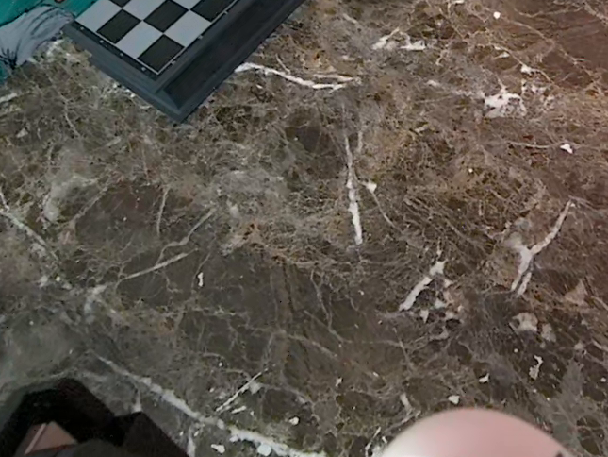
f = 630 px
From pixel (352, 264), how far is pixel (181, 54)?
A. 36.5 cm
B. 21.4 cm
B
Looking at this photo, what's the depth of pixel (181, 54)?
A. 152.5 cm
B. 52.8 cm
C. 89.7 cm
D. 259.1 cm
B
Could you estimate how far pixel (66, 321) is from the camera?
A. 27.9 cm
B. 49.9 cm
B
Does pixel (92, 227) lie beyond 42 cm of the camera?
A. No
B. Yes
B
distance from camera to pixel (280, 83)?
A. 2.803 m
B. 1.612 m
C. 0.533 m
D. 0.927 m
C
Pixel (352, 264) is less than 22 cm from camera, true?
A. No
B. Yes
A
